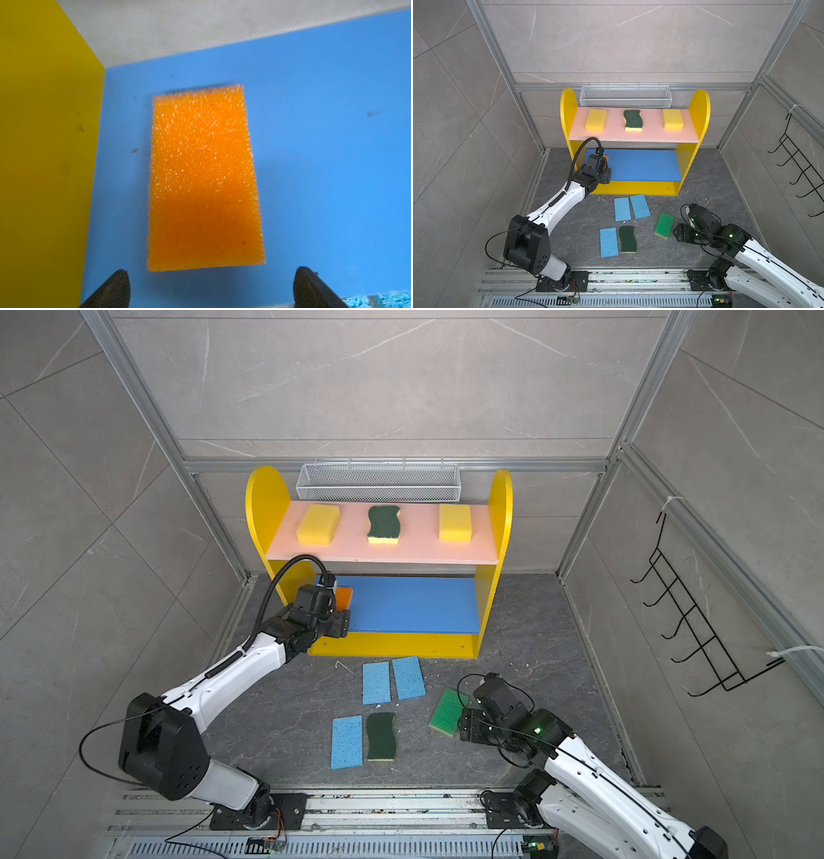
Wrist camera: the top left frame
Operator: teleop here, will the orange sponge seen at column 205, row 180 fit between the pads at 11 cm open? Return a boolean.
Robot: True
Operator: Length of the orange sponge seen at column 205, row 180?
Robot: 11.6 cm
